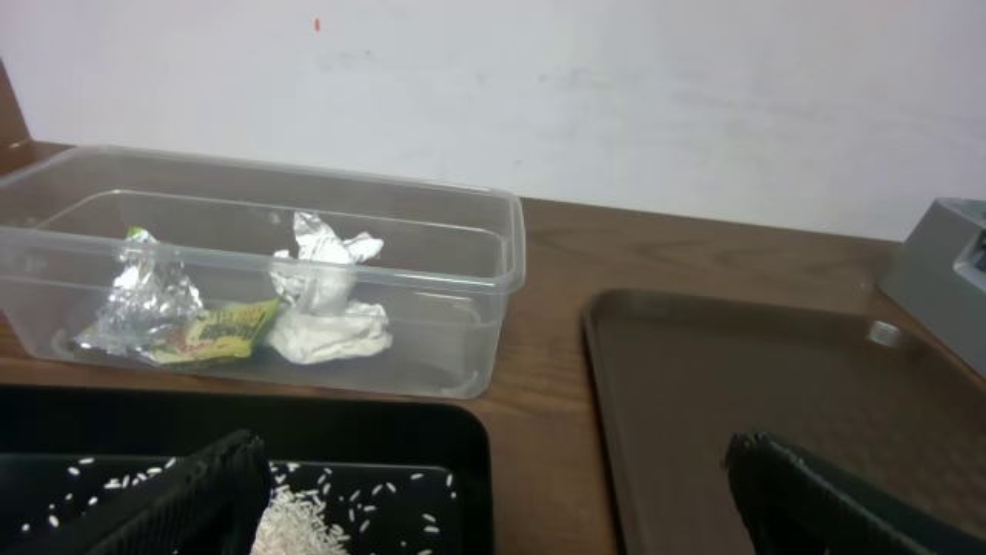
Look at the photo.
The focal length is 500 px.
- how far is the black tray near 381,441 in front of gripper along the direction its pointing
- 0.134 m.
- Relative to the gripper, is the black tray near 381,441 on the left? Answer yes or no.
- Yes.
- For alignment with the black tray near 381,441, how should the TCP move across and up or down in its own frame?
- 0.062 m to the left, 0.127 m down.
